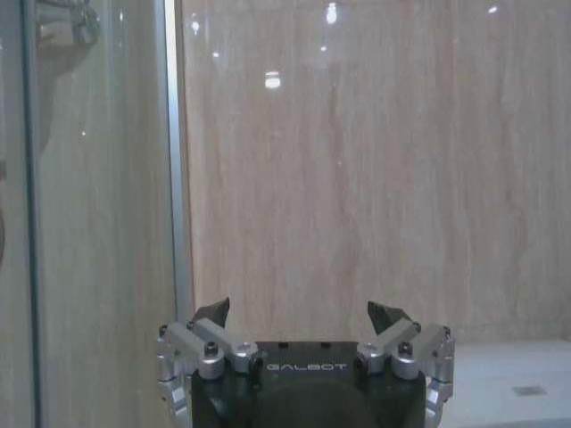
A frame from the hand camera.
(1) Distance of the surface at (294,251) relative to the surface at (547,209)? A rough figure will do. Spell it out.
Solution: five hundred eighty-six millimetres
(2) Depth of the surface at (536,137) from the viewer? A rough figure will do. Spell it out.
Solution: six hundred sixty-six millimetres
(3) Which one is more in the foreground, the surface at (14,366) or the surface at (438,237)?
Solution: the surface at (14,366)
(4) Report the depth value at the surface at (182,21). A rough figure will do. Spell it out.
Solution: six hundred fifty millimetres
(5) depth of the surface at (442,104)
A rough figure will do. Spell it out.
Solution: six hundred sixty-three millimetres
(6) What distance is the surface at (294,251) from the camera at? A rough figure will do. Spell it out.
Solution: six hundred forty-eight millimetres
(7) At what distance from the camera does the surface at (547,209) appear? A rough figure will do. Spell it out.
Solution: six hundred sixty-three millimetres
